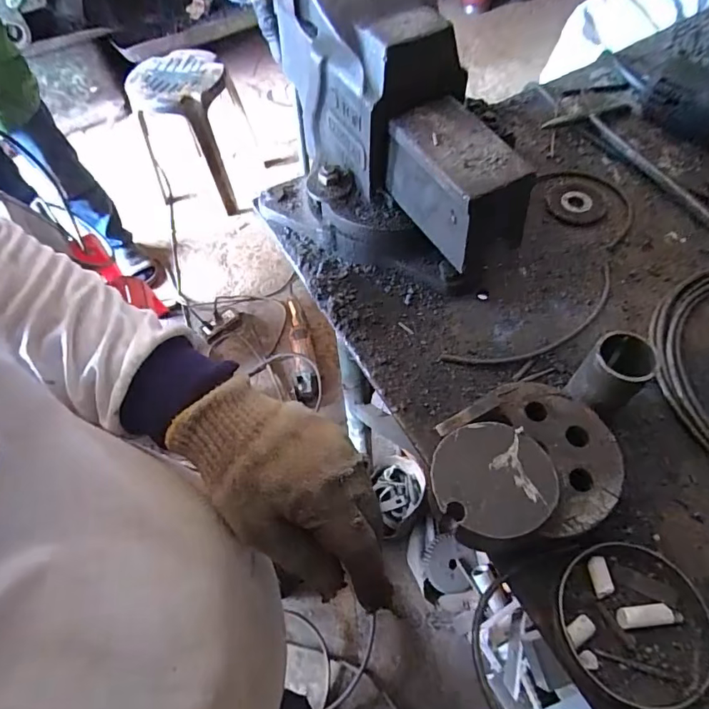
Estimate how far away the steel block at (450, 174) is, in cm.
39.4
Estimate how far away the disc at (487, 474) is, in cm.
28.8
